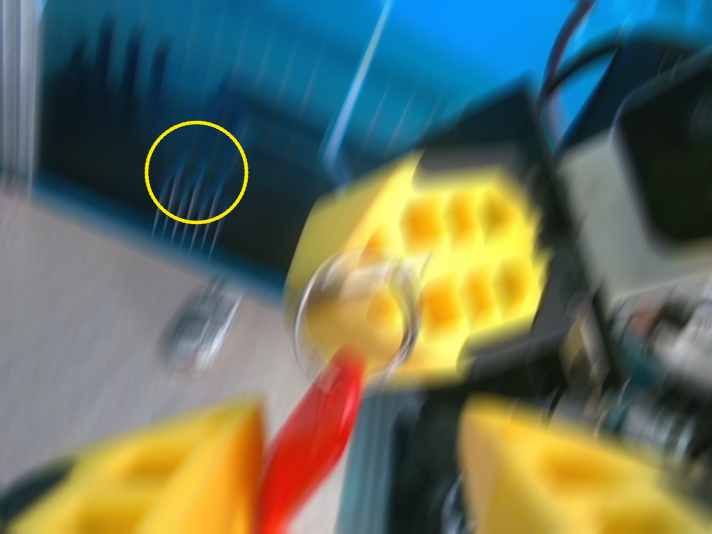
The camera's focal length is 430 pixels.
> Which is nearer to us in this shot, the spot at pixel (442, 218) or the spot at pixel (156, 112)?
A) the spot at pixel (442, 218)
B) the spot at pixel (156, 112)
A
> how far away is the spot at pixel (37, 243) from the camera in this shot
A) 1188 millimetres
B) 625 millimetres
B
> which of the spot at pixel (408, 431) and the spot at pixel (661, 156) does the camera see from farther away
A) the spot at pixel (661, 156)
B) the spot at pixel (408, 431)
B
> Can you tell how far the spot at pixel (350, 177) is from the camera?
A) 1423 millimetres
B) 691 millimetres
B
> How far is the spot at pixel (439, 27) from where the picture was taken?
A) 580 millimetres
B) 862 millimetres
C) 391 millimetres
A
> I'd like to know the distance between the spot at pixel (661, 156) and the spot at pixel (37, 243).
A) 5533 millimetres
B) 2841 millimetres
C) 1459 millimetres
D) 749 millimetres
D
